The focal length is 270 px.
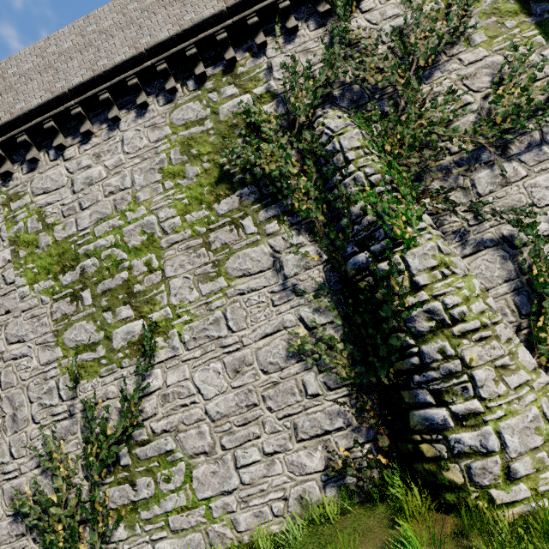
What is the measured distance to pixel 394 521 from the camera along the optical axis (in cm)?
498

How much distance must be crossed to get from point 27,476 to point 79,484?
1.54m

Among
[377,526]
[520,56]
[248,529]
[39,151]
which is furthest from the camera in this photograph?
[39,151]

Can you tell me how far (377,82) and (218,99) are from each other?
447 centimetres

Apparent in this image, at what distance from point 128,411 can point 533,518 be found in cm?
803

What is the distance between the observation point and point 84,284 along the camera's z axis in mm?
7824

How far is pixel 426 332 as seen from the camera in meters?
5.25

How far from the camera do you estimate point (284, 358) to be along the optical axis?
6605 millimetres

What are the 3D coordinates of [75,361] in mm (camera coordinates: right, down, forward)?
(-5032, 2197, 6926)

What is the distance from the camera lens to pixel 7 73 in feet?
29.7

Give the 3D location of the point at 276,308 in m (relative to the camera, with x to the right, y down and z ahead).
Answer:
(0.05, 0.84, 6.84)

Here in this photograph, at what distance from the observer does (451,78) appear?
23.4 ft

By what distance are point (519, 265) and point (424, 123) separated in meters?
3.95

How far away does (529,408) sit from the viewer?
4.68 meters

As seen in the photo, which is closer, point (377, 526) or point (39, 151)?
point (377, 526)

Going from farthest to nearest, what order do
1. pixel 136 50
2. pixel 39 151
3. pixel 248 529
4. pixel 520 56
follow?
pixel 39 151 > pixel 136 50 > pixel 520 56 > pixel 248 529

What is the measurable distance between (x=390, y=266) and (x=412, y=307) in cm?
90

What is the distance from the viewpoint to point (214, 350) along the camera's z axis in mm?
6914

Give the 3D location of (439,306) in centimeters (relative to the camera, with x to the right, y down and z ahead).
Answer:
(312, 61, 518)

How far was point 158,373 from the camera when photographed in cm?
704

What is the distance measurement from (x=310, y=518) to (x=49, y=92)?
1361 cm

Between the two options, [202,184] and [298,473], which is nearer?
[298,473]
